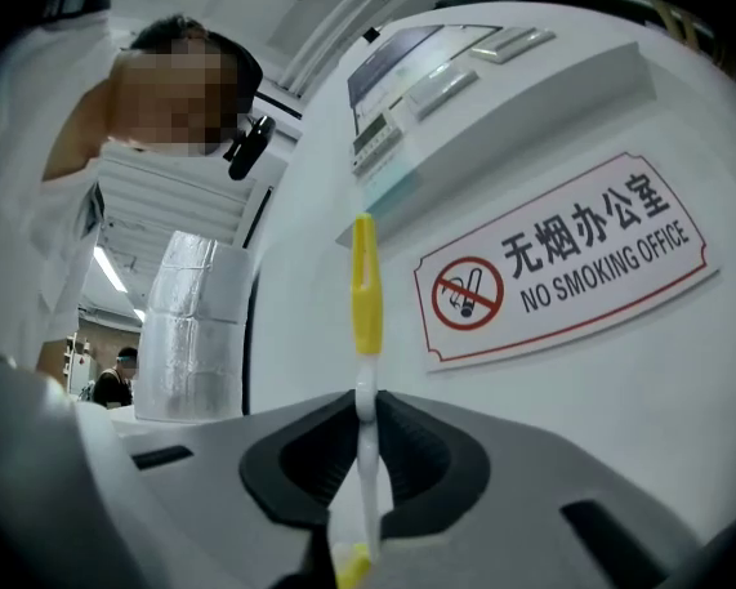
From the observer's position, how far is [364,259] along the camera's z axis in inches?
4.60

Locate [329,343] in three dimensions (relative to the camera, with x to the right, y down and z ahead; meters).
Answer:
(-0.061, 0.077, 0.297)

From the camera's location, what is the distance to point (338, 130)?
21.35 inches

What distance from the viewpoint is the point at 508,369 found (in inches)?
4.75

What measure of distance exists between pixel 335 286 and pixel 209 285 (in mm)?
608

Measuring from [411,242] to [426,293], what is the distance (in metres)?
0.066

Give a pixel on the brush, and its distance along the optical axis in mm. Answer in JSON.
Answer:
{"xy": [362, 360], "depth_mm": 109}

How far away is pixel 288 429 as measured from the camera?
0.201ft

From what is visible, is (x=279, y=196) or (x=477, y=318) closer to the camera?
(x=477, y=318)

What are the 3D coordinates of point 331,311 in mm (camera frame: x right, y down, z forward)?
(-59, 27, 311)

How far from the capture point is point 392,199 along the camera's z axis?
206 mm

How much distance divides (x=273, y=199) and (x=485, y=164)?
1.235 metres

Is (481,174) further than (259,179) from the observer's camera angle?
No

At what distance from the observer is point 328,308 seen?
0.321 meters

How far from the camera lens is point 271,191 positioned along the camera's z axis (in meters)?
1.277

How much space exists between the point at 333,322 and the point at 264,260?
2.046 ft

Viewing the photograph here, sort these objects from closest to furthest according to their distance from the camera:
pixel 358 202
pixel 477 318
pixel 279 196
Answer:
pixel 477 318
pixel 358 202
pixel 279 196

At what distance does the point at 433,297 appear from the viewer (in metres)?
0.184
